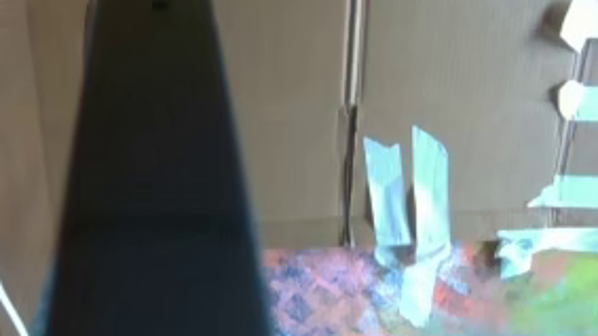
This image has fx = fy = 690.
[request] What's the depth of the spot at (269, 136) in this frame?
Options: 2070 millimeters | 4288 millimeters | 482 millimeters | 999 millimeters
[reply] 999 millimeters
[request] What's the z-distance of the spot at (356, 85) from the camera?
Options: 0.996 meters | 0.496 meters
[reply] 0.996 meters
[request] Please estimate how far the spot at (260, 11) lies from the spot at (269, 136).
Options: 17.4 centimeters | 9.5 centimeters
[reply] 17.4 centimeters
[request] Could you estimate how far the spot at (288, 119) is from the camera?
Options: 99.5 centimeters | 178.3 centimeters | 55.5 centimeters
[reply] 99.5 centimeters
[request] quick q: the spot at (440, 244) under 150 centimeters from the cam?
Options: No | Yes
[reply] Yes
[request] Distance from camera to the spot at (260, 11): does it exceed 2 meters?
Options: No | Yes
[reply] No
